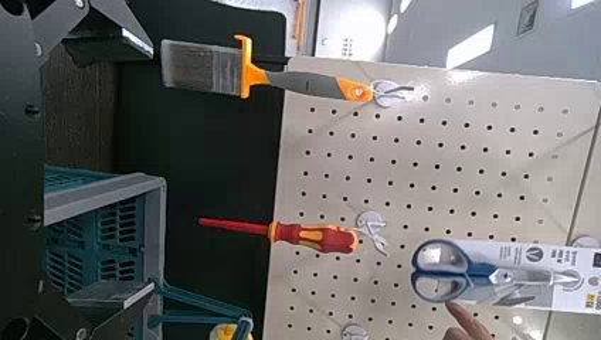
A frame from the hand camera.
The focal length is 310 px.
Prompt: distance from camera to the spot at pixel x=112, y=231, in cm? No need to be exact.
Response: 35 cm

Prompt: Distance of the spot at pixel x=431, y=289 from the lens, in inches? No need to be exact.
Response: 14 in

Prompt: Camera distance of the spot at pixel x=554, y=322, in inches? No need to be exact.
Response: 17 in

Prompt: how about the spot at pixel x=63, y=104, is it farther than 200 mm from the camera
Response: yes

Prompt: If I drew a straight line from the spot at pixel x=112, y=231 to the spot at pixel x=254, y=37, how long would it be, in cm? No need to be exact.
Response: 33 cm

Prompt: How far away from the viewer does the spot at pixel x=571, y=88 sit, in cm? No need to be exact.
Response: 38 cm

